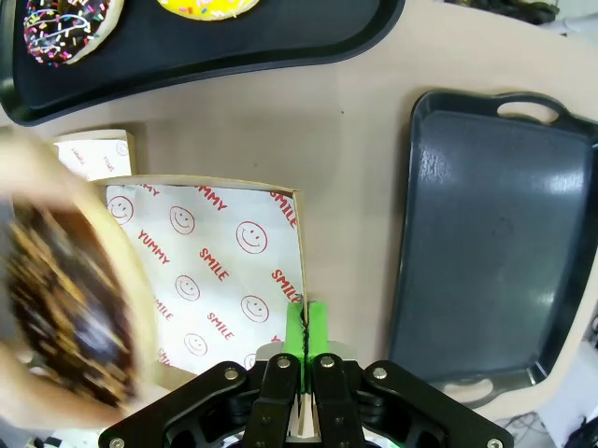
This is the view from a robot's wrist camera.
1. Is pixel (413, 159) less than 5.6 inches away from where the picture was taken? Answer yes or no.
no
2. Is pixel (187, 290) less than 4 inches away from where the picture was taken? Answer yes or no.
no
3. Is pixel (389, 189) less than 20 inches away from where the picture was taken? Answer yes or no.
yes
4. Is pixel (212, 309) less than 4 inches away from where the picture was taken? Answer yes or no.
no
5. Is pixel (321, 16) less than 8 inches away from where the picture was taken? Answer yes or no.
no
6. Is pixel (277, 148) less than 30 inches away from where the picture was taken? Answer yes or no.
yes
